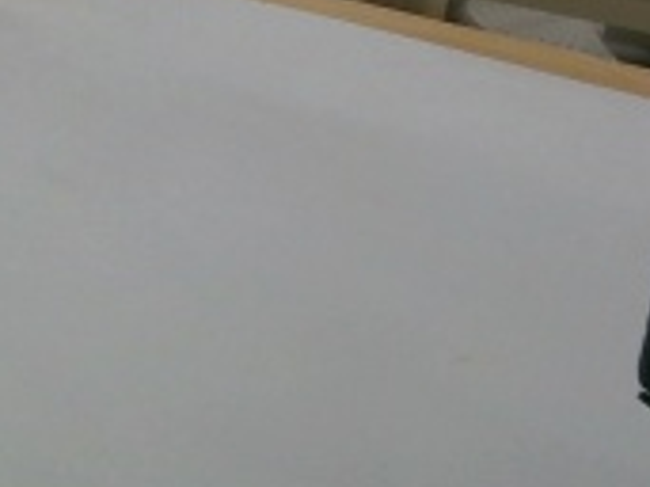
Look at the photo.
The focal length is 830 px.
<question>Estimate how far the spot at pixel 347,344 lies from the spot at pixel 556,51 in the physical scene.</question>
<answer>322 mm</answer>
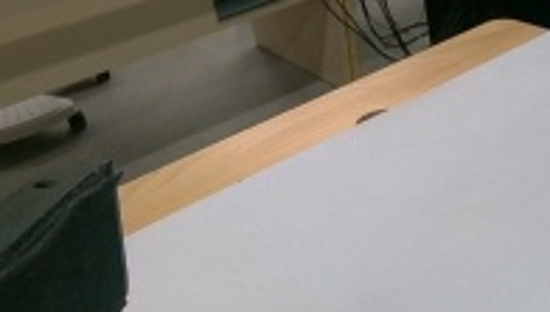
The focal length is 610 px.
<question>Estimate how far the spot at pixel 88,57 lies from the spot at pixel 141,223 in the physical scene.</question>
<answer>1080 mm</answer>
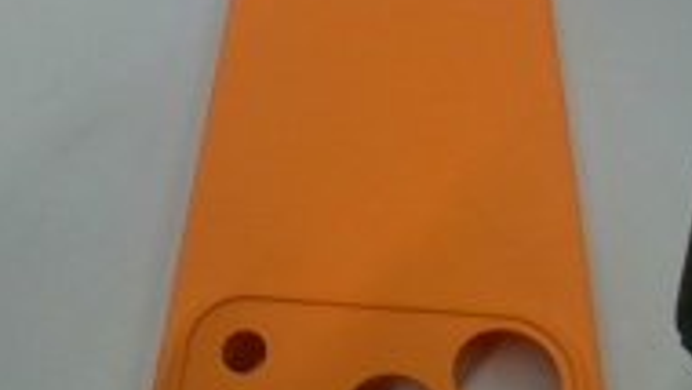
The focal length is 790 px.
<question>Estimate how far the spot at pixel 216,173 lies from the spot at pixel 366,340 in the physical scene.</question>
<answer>46 mm</answer>
